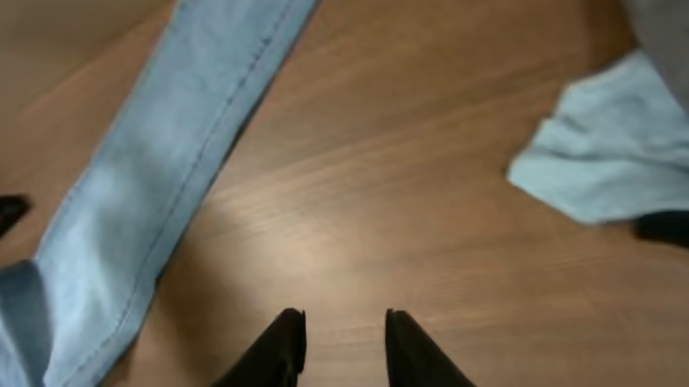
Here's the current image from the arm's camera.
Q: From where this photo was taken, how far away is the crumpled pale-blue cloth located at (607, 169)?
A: 220 mm
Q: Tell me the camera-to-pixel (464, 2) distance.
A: 271 mm
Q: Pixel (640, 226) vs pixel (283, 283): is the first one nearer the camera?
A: yep
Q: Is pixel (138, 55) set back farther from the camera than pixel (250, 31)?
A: yep
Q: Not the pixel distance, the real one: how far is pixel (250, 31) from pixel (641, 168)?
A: 328 mm
